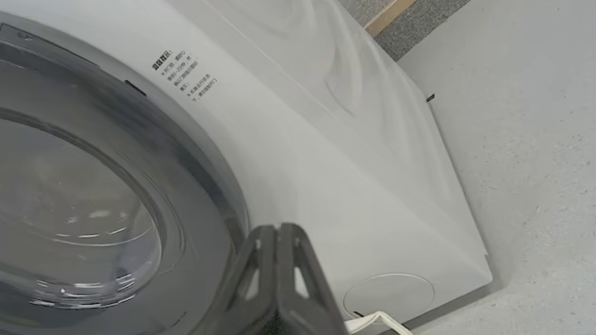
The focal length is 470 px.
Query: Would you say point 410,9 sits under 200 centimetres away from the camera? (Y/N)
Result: Y.
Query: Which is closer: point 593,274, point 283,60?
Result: Point 283,60.
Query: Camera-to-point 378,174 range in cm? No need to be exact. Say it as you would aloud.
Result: Forty-eight centimetres.
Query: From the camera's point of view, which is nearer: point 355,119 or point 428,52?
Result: Point 355,119.
